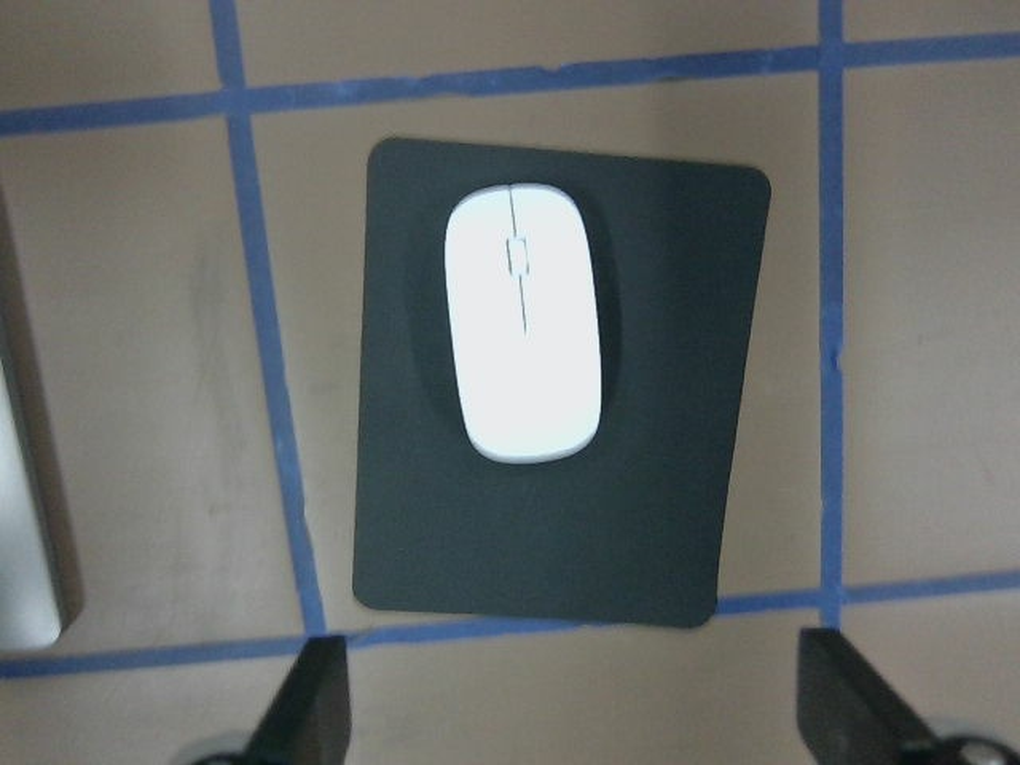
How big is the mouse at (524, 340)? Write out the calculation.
True span: about 12.2 cm
Opposite edges: (510, 184), (536, 461)
Span in pixels = sqrt((536 - 510)^2 + (461 - 184)^2) = 278 px
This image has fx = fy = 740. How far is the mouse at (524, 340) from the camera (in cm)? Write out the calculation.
Distance = focal length * true span / span in pixels = 740 * 12.2 / 278 = 32.5 cm
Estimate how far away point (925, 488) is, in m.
0.360
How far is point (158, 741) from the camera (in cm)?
37.1
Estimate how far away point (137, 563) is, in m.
0.350
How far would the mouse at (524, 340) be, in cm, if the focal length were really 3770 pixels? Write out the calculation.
Distance = focal length * true span / span in pixels = 3770 * 12.2 / 278 = 165.4 cm
